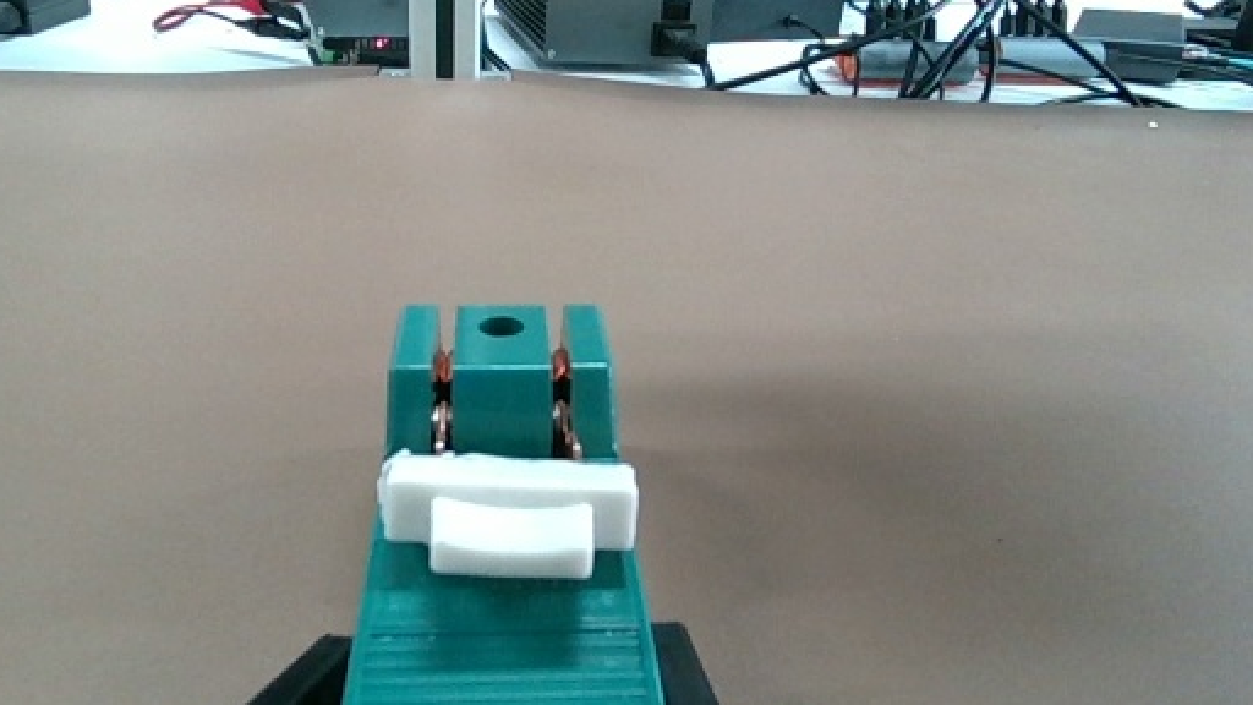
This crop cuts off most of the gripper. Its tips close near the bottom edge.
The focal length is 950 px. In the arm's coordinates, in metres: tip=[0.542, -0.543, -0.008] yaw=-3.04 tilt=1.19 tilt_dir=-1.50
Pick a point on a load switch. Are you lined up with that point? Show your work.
Load switch: pixel (495, 659)
Where the gripper would land if lowered vertically: (501, 672)
Gap right in the picture ≈ -0.001 m
Gap up in the picture ≈ -0.025 m
Picture right, in the arm's axes = (cos(yaw), sin(yaw)) = (cos(-3.04), sin(-3.04)) = (-0.995, -0.101)
Picture up, in the arm's axes = (-sin(yaw), cos(yaw)) = (0.101, -0.995)
Move = gap right * picture right + gap up * picture up = -0.001 * (-0.995, -0.101) + (-0.025) * (0.101, -0.995) = (-0.002, 0.025) m
Goal = tip + move = (0.542, -0.543) + (-0.002, 0.025) = (0.540, -0.518) m
Distance to move = sqrt((-0.002)^2 + 0.025^2) = 0.025 m
Lined up (within 0.02 m)? 0.025 >= 0.02, so no
